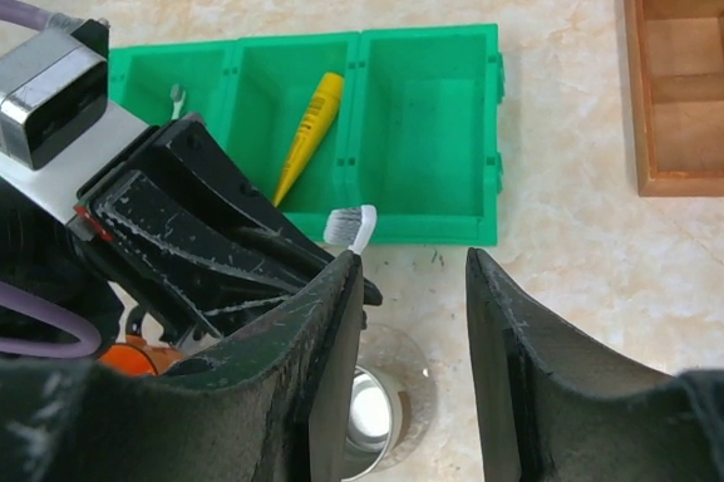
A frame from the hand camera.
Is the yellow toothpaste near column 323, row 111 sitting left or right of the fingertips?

left

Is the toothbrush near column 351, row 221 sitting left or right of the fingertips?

left

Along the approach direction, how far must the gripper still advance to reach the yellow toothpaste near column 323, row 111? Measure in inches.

Approximately 12.1 in.

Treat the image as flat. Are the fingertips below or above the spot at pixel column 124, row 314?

The fingertips appear above the spot at pixel column 124, row 314 in the image.

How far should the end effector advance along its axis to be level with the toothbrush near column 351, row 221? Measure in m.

Estimated 0.045 m.

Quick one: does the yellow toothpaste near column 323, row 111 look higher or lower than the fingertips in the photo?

The yellow toothpaste near column 323, row 111 is higher in the photo.

